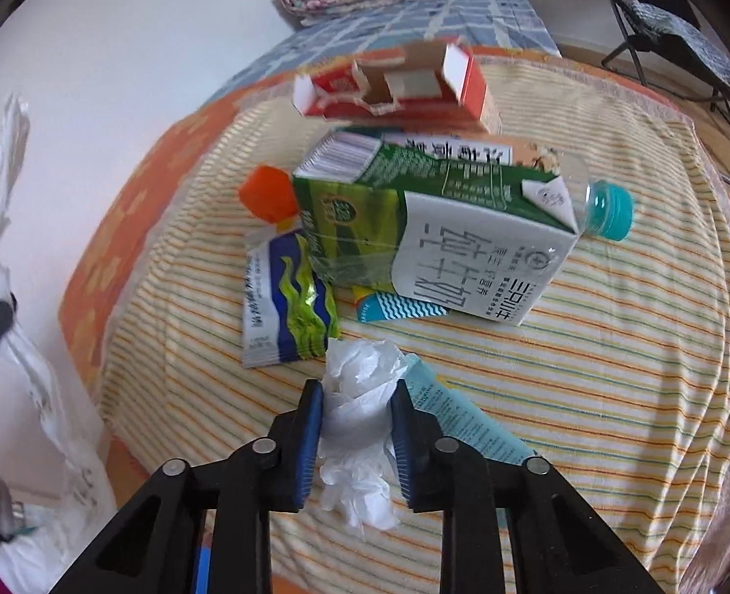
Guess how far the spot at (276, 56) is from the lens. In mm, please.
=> Its depth is about 706 mm.
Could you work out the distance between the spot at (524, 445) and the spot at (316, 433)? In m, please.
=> roughly 0.086 m
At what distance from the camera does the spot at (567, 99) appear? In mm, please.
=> It's 195 mm away.
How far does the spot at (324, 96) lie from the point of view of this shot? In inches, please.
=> About 4.5 in.
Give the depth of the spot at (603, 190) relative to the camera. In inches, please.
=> It's 4.5 in away.
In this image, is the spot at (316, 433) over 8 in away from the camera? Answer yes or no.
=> no
